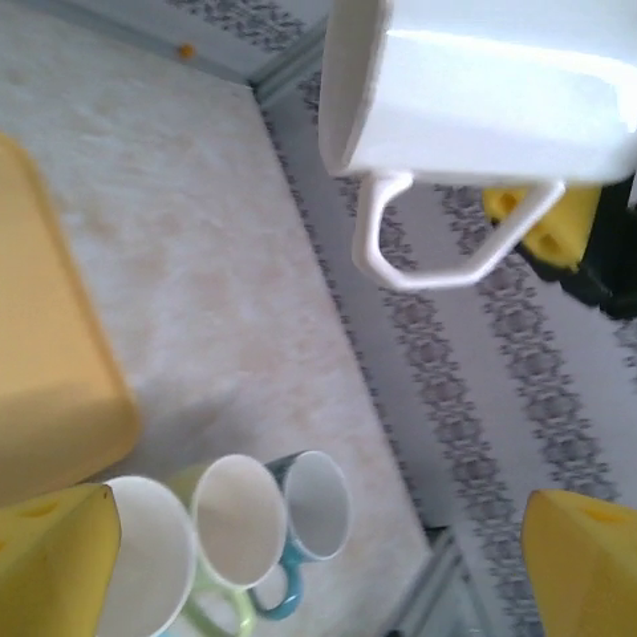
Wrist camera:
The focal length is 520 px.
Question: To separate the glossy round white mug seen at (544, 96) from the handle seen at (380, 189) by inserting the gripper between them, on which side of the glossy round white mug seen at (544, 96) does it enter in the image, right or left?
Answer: Left

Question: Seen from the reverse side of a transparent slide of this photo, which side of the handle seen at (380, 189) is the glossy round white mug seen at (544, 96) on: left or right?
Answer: Left

